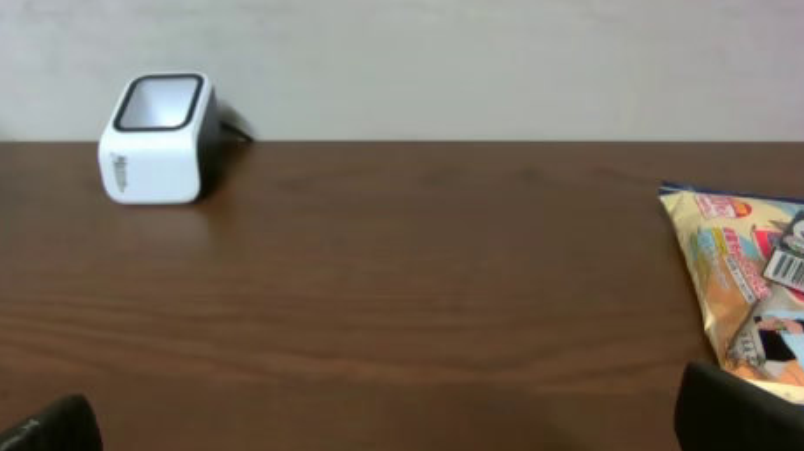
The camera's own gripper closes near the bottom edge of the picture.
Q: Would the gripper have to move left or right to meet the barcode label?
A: right
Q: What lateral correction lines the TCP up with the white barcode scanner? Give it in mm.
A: 183 to the left
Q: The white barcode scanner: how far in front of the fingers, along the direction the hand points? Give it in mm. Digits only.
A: 398
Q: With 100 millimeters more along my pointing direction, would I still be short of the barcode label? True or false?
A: true
